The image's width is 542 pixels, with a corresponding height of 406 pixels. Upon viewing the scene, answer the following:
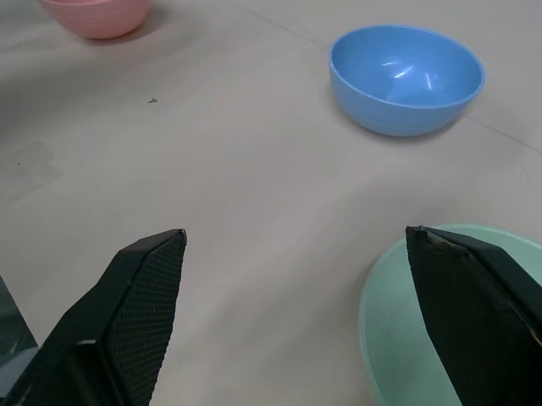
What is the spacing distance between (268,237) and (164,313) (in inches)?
6.30

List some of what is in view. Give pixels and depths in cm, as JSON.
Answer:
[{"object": "blue bowl", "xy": [406, 78], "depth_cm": 31.4}, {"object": "pink bowl", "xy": [100, 15], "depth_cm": 35.3}]

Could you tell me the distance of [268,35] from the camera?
0.42 meters

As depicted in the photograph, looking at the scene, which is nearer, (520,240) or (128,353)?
(128,353)

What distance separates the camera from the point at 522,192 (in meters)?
0.26

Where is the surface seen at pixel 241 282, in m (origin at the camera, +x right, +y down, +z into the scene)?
(-0.015, 0.053, 0.219)

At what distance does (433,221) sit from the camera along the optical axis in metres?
0.24

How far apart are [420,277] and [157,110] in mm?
301

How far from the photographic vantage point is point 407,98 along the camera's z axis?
0.31 m

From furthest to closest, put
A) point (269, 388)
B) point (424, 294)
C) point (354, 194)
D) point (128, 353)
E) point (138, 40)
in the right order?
point (138, 40), point (354, 194), point (269, 388), point (424, 294), point (128, 353)

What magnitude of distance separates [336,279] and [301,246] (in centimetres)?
3.3

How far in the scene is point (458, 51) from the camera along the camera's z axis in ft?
0.92

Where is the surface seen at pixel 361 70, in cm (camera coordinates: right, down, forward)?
(9.1, -12.5, 31.3)

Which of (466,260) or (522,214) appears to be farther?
(522,214)

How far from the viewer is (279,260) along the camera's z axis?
22.8 cm

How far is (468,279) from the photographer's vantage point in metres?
0.07

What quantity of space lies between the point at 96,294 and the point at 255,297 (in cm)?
15.6

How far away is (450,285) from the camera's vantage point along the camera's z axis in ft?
0.25
